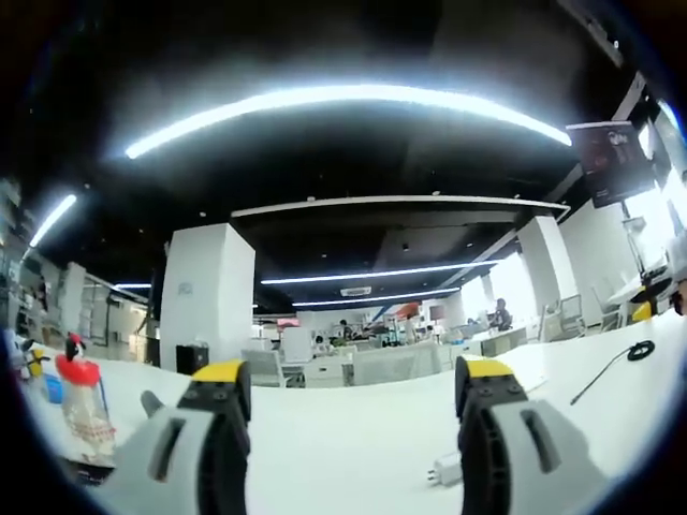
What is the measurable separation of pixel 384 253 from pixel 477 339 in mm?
2645

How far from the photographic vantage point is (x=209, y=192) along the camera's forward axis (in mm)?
2548

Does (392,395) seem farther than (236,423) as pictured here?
Yes

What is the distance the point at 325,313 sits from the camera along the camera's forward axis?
5.344 metres

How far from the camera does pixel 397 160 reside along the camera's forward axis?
100.94 inches

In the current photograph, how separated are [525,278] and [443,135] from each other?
4207mm

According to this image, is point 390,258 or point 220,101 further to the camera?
point 390,258

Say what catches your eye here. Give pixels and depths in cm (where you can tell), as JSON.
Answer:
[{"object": "coil", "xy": [641, 350]}, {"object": "white desk", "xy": [354, 440], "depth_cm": 35.2}, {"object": "small white charger adapter", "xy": [446, 469]}, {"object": "red cap", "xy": [78, 371]}, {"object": "thin black cable", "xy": [603, 372]}]

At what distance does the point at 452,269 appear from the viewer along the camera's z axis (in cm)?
538.6

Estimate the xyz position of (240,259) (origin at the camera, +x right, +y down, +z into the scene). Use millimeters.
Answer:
(-1658, 35, 3193)

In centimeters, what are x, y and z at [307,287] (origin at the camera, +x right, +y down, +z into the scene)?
(-100.4, 72.6, 535.9)

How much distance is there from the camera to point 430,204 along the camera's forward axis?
10.899ft

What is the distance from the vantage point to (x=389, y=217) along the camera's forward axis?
11.624ft

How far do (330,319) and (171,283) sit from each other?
366.4 cm

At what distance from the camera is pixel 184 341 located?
2.161 meters

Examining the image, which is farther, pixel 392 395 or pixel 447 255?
pixel 447 255

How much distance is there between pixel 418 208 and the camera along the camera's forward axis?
339.4 cm

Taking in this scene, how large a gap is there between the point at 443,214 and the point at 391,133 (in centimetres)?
187.3
